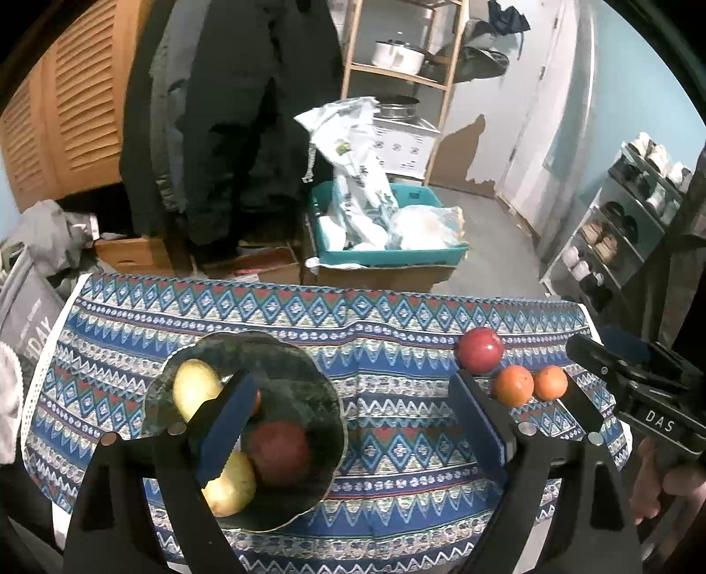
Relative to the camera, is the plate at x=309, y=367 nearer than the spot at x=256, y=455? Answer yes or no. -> no
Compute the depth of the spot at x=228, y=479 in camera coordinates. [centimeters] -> The depth of the spot at x=228, y=479 is 20.1 cm.
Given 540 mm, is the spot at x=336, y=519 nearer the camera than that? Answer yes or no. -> yes
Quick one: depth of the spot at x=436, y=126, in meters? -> The depth of the spot at x=436, y=126 is 0.650 m.
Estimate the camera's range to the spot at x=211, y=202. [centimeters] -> The spot at x=211, y=202 lies at roughly 47.7 cm from the camera.
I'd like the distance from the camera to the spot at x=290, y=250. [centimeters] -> The spot at x=290, y=250 lies at roughly 78.4 cm from the camera.
